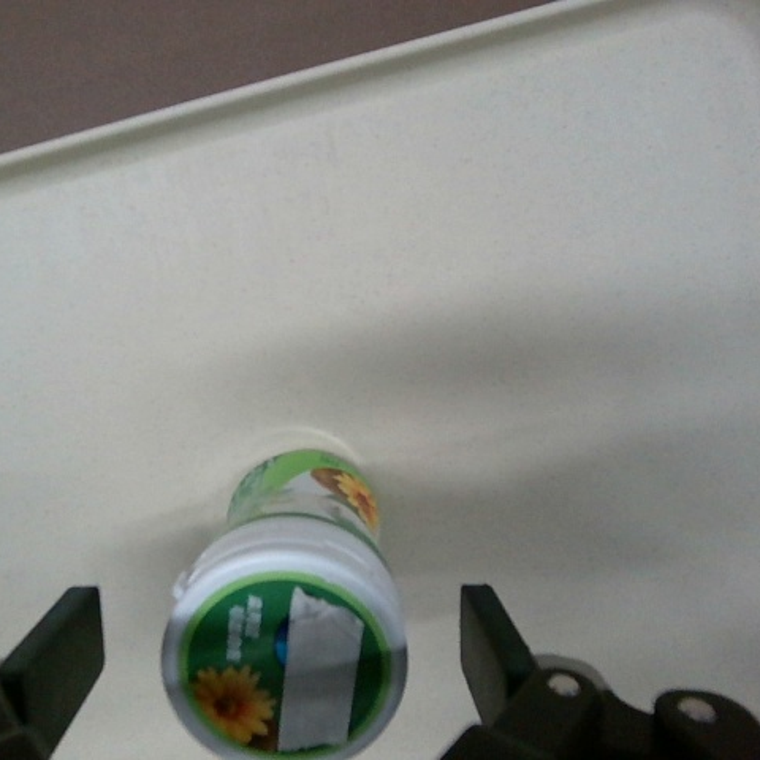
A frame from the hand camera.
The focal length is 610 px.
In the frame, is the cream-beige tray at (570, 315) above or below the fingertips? above
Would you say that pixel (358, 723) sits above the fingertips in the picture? no
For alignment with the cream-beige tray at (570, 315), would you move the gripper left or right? right
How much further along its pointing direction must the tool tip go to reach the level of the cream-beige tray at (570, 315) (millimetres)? 54 mm
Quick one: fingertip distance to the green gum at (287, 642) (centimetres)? 2.5 cm
